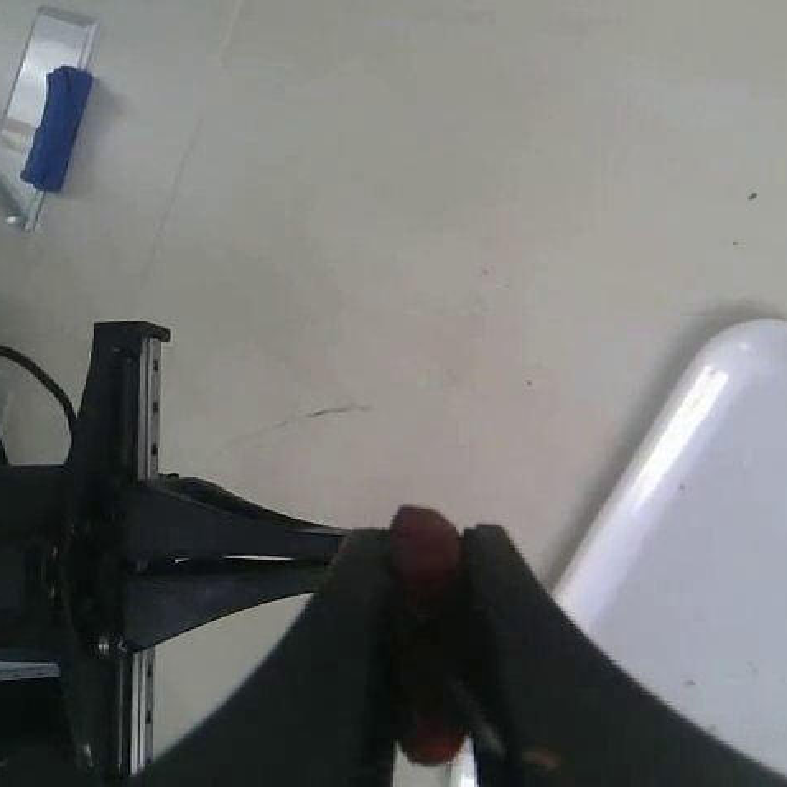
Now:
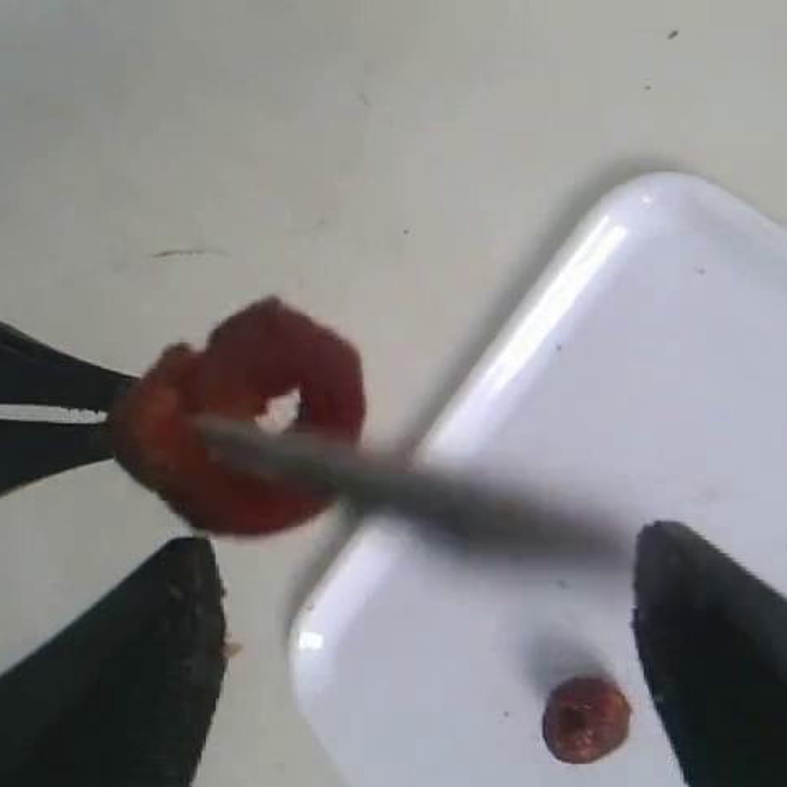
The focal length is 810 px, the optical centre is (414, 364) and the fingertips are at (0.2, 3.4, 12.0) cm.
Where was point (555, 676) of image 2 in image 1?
out of view
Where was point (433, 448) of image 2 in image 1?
[573, 585]
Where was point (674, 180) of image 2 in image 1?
[770, 326]
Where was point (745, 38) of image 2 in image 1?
out of view
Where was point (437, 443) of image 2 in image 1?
[575, 580]
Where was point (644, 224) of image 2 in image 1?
[747, 369]
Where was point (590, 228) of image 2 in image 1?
[695, 374]
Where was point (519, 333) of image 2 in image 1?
[641, 476]
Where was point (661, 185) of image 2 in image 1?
[758, 331]
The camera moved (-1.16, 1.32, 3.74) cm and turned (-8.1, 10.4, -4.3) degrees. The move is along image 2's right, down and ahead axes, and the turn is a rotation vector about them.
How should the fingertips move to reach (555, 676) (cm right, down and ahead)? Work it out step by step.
Same point in image 1: out of view, so can't triangulate
Estimated depth ≈ 28.7 cm
Right of the camera = (x - centre x) × depth / focal length = (555 - 414) × 28.7 / 810 = 5.0 cm
Down from the camera = (y - centre y) × depth / focal length = (676 - 364) × 28.7 / 810 = 11.1 cm
Offset = (right, down, depth) - fingertips = (5.0, 11.1, 28.7) - (0.2, 3.4, 12.0) = (4.8, 7.7, 16.7) cm
Is that point where the fingertips would close? no
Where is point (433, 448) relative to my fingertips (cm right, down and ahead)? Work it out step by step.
Same point in image 1: (573, 585)
Lens distortion: small, but the shift is too small to rely on once the turn is undone
Estimated depth ≈ 32.3 cm
Right of the camera = (x - centre x) × depth / focal length = (433 - 414) × 32.3 / 810 = 0.8 cm
Down from the camera = (y - centre y) × depth / focal length = (448 - 364) × 32.3 / 810 = 3.3 cm
Offset = (right, down, depth) - fingertips = (0.8, 3.3, 32.3) - (0.2, 3.4, 12.0) = (0.6, -0.1, 20.3) cm
Is that point where the fingertips would close? no
